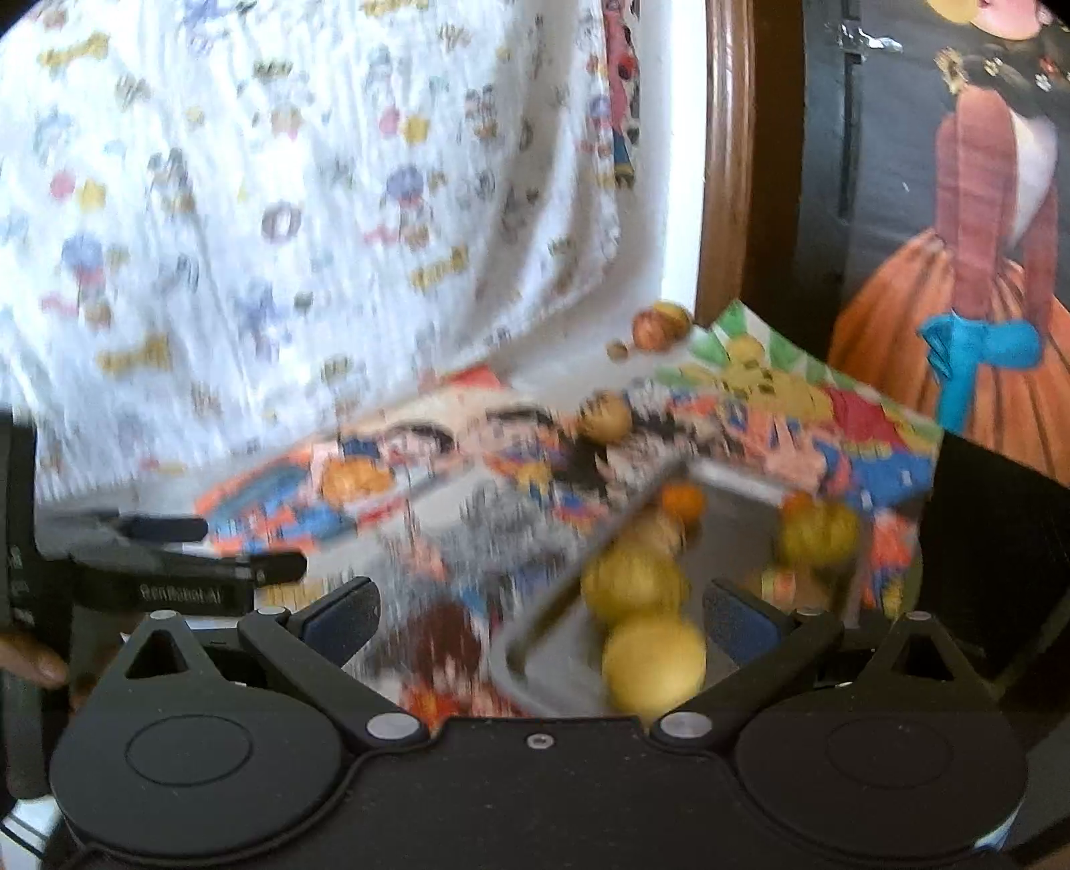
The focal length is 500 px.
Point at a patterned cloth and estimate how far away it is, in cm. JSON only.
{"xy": [301, 201], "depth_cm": 34.7}
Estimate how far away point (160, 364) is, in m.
0.328
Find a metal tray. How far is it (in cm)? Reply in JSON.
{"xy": [556, 603], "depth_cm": 32.4}
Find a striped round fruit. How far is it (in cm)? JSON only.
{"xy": [606, 419], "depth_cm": 48.0}
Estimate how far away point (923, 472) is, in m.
0.378
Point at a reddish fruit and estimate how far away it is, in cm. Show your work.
Location: (653, 328)
Edges: (632, 330), (675, 330)
Apparent size = 675 - 632 = 43 px
Physical size ~ 6.3 cm
Depth = focal length * physical size / apparent size = 500 * 6.3 / 43 = 73.3 cm
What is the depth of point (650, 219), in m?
0.693
